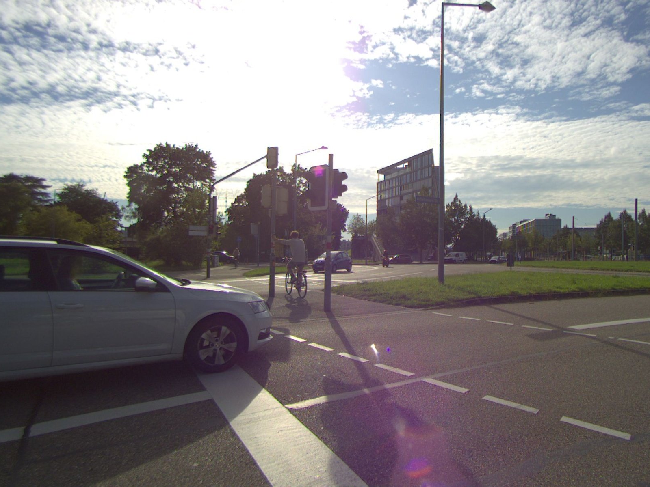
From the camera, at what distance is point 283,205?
1198 centimetres

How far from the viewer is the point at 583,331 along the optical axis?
260 inches

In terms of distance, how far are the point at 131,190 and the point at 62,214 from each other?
39.1ft

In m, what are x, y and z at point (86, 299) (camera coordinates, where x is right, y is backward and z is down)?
(-2.32, -4.09, 0.53)

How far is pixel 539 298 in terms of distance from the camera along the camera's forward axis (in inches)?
426

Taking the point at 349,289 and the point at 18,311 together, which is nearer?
the point at 18,311

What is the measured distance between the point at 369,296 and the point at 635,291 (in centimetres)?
882

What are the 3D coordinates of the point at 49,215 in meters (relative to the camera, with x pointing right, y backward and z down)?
(-44.32, -68.08, -4.40)

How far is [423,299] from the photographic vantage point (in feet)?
32.5

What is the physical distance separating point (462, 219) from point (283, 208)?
67.5m

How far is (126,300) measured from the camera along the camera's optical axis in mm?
4244

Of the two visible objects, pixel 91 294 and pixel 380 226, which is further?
pixel 380 226

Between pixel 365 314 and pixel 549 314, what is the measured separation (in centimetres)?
394

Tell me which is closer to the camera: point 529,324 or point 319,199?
point 529,324

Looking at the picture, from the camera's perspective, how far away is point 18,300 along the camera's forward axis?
12.5ft

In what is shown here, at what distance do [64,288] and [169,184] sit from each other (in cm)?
6863

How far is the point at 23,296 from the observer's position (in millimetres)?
3845

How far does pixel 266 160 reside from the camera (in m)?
19.0

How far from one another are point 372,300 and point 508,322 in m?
3.68

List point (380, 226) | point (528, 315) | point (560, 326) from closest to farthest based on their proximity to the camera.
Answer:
point (560, 326) < point (528, 315) < point (380, 226)

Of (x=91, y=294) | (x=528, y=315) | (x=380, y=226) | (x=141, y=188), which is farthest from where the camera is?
(x=141, y=188)

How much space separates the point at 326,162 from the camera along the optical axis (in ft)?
30.5

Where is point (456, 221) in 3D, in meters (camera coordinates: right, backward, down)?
(24.48, -72.79, -3.87)
